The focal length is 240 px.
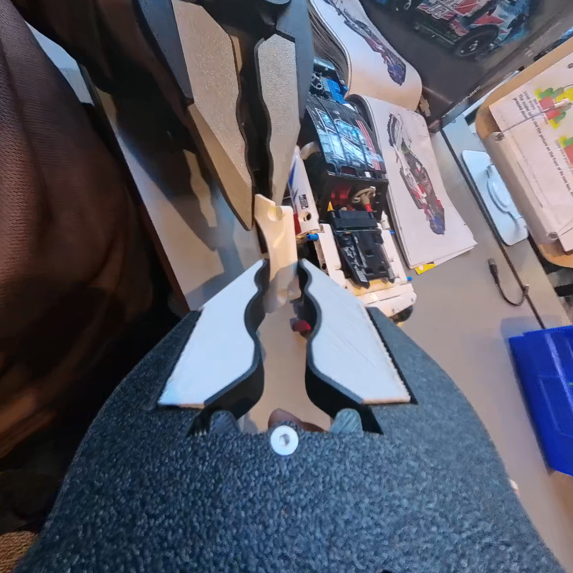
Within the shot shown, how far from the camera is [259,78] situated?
0.416 feet

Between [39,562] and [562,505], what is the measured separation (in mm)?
576

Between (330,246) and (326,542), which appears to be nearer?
(326,542)

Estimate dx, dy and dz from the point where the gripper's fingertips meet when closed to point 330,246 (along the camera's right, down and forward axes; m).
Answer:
(0.036, -0.018, 0.040)

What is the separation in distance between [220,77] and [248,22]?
42mm

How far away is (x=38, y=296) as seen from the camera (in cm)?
10.8

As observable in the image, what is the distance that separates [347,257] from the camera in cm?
19.1

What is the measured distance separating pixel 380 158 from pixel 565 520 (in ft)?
1.75

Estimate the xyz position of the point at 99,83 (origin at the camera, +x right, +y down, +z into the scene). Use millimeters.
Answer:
(-143, -155, 184)

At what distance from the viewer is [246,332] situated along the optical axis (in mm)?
84

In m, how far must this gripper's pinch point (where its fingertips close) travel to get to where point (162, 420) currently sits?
0.11

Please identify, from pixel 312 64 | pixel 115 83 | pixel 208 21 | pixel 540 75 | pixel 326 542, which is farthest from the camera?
pixel 540 75

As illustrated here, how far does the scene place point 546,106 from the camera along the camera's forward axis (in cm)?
38.8

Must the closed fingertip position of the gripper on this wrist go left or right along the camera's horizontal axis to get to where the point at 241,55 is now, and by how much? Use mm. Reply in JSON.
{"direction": "left", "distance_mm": 24}

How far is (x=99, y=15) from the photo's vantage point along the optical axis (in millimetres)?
147

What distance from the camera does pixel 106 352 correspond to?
0.17 metres

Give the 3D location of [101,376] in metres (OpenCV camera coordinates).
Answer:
(-0.137, 0.066, 0.177)

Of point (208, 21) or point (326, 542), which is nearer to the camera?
point (326, 542)

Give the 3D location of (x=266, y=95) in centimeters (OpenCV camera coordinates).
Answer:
(-1.1, -10.3, 13.0)

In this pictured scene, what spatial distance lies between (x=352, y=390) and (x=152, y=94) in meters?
0.26

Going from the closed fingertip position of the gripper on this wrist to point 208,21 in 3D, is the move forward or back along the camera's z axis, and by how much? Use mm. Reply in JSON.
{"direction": "back", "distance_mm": 41}

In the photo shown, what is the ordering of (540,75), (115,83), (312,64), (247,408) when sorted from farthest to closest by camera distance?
(540,75) > (115,83) > (312,64) > (247,408)

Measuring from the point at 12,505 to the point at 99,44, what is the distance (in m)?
0.32

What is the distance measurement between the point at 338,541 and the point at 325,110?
0.834ft

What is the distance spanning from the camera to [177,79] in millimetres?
108

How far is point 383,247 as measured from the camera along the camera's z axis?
0.22m

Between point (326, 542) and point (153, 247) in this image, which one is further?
point (153, 247)
